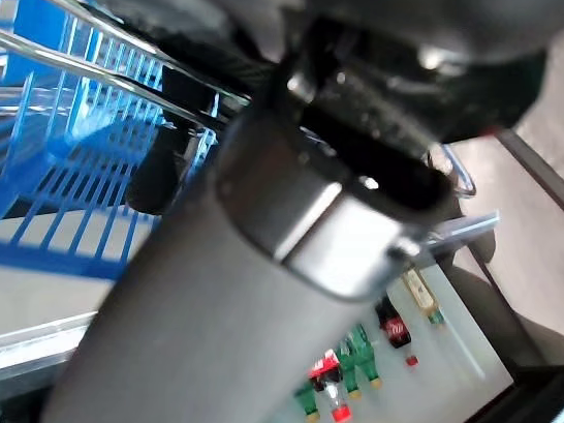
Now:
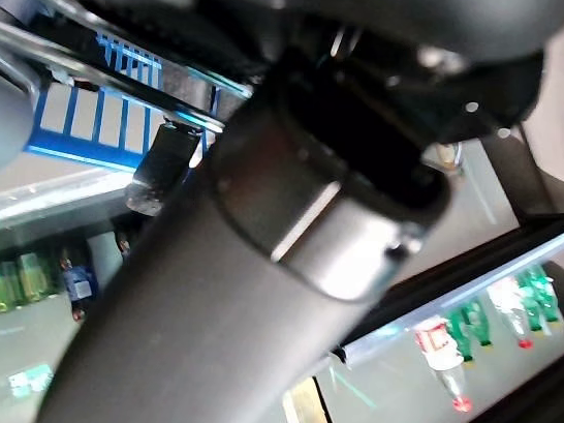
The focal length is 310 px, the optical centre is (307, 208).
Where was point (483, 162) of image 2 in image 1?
[459, 307]
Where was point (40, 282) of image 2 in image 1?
out of view
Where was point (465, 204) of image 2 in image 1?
[451, 357]
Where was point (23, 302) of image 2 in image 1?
out of view
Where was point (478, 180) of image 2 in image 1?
[458, 327]
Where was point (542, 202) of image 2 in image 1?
[528, 350]
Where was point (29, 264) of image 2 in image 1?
out of view
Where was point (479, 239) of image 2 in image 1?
[476, 403]
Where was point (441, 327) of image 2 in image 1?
out of view
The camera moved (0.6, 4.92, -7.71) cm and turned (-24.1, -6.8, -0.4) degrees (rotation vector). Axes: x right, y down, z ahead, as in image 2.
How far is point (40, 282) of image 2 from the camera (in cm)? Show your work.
Same point in image 1: out of view, so can't triangulate
Depth ≈ 66.8 cm
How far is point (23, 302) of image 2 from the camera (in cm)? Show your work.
Same point in image 1: out of view, so can't triangulate
Depth ≈ 65.7 cm
